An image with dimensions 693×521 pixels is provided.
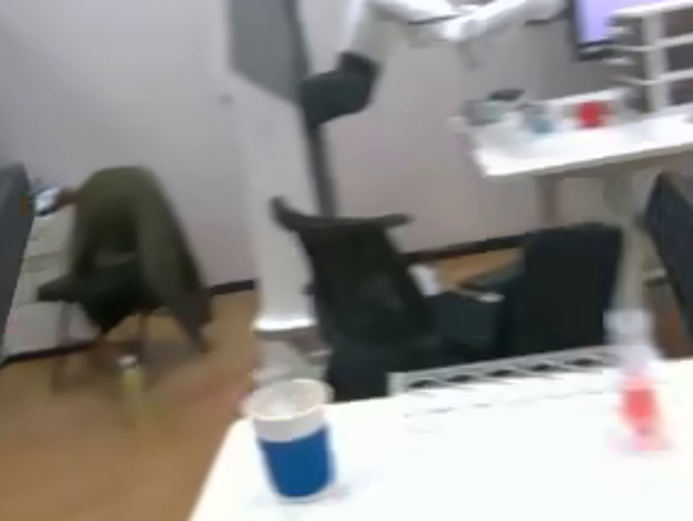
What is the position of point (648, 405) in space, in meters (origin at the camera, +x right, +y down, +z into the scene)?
(0.255, 0.122, 0.698)

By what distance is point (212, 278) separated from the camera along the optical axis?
380.4cm

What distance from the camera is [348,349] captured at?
1.58 metres

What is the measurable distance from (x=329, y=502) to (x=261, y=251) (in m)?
1.72

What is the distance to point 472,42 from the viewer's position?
1922mm

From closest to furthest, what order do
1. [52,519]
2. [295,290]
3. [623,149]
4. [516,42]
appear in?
[623,149] → [52,519] → [295,290] → [516,42]

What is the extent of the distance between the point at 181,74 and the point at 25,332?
4.453 feet

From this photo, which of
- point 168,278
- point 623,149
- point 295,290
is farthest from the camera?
point 168,278

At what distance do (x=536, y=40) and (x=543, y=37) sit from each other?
0.03 m

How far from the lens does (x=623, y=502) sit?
0.65m

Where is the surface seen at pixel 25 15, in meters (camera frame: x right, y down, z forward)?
(-1.491, -1.135, 3.481)

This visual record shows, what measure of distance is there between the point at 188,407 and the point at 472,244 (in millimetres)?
1651

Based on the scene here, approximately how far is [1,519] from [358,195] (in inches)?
82.04

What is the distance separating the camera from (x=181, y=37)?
347.5 centimetres

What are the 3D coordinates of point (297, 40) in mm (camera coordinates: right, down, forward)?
(-141, -631, 2221)

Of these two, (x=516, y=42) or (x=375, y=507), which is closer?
(x=375, y=507)

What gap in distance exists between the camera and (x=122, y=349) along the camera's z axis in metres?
3.33

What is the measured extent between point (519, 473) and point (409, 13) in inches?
61.31

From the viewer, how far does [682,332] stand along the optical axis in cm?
252.3

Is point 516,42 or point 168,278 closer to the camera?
point 168,278

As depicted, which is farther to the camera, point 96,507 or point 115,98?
point 115,98

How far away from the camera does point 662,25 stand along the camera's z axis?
7.006 ft

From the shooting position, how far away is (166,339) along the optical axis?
10.990 ft
